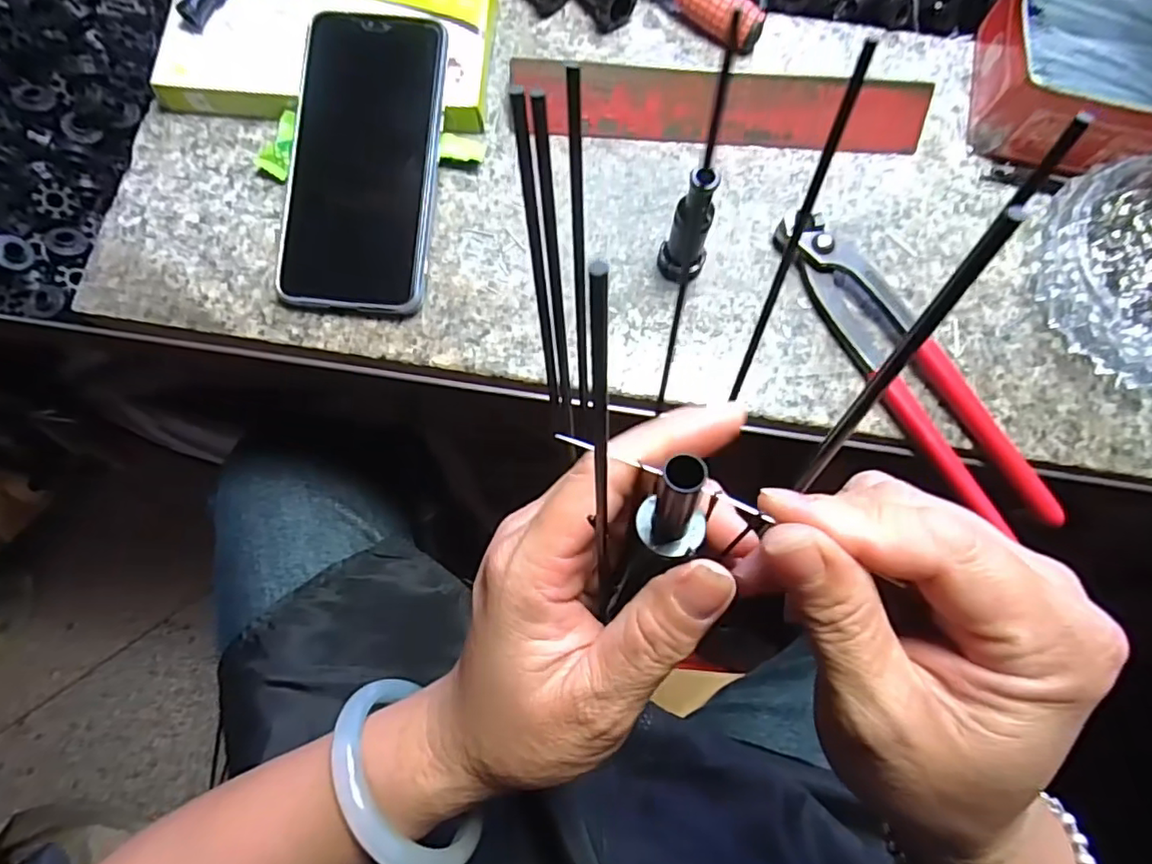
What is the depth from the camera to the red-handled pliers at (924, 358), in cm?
31.0
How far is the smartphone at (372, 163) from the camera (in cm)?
32.0
